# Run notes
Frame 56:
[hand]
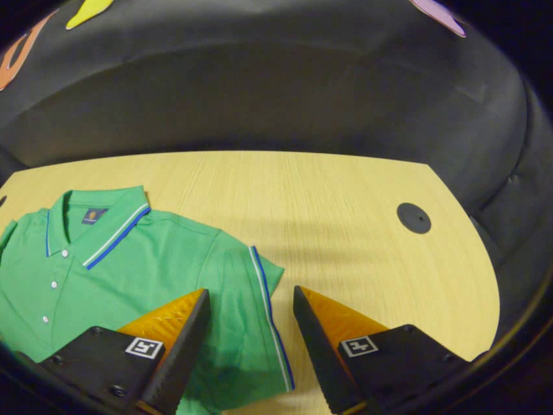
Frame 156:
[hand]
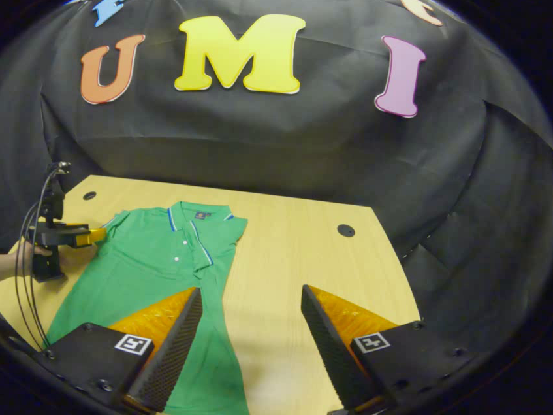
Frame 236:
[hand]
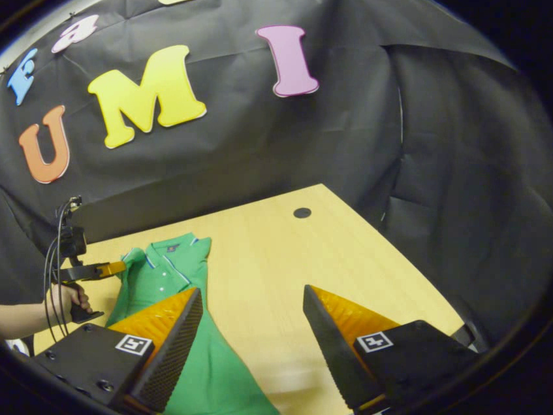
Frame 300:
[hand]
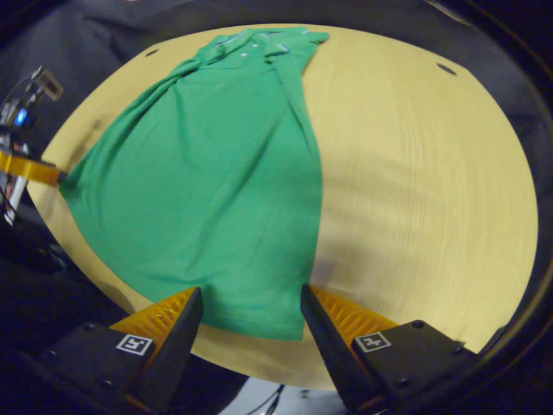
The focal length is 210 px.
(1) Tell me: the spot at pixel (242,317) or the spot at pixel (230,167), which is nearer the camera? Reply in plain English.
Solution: Going with the spot at pixel (242,317).
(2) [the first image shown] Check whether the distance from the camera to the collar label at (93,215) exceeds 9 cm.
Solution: Yes
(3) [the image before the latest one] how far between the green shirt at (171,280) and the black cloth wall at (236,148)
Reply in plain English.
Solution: That's roughly 47.0 cm.
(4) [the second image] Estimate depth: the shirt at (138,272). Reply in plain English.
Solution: Roughly 34.2 cm from the viewpoint.
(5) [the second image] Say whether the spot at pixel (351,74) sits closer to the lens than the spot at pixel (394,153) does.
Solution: Yes
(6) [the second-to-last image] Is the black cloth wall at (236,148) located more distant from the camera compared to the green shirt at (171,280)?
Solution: Yes
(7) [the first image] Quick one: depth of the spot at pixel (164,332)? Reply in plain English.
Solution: Roughly 7.5 cm.
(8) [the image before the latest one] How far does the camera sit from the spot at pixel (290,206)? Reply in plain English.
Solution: It's roughly 66.5 cm from the lens.
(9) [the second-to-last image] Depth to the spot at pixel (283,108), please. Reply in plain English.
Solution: 58.9 cm, roughly.
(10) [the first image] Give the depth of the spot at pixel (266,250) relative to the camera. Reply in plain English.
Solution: That's 18.1 cm.
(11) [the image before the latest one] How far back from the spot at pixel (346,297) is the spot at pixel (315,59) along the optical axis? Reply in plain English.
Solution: About 16.8 cm.
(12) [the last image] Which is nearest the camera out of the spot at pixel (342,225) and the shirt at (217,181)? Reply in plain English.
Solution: the spot at pixel (342,225)
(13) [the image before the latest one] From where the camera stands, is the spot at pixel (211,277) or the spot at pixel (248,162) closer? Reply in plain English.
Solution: Looks like the spot at pixel (211,277).
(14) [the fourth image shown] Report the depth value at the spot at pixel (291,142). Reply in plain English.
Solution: Depth: 18.4 cm.
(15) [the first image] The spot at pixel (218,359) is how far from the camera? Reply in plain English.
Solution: Roughly 10.8 cm.
